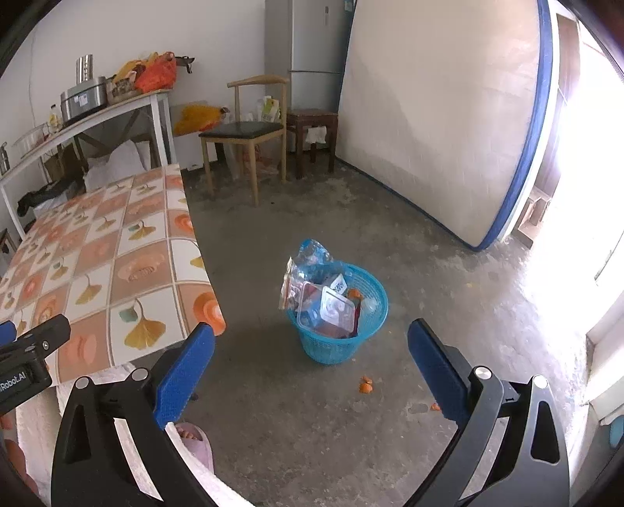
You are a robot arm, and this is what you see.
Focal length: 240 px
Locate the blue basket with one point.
(335, 347)
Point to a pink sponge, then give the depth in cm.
I can't find the pink sponge in this picture.
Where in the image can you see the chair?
(250, 133)
